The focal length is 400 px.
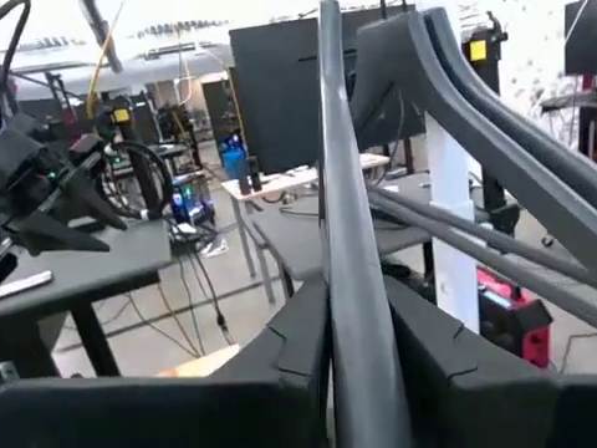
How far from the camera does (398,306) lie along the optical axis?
0.274ft

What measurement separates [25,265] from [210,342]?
1338mm

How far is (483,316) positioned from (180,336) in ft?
5.589

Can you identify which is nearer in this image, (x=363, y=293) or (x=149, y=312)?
(x=363, y=293)

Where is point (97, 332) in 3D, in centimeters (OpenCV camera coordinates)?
(-72.7, 39.5, 148.1)

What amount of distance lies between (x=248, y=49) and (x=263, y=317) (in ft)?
5.961

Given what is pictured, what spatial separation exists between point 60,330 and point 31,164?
878 mm

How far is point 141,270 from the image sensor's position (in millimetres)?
1019

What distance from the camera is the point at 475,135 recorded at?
21.2cm

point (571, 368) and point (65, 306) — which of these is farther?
point (571, 368)

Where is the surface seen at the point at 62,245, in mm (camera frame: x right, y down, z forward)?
(-245, 23, 426)

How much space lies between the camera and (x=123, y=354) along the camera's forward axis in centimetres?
236.7

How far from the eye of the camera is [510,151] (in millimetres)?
199

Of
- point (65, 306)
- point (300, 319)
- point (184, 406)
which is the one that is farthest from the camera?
point (65, 306)

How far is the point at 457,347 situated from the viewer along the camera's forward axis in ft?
0.212

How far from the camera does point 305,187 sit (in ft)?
8.183

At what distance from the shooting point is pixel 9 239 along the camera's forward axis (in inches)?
15.60

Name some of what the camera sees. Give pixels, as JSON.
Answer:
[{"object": "black hanger", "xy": [337, 299]}]
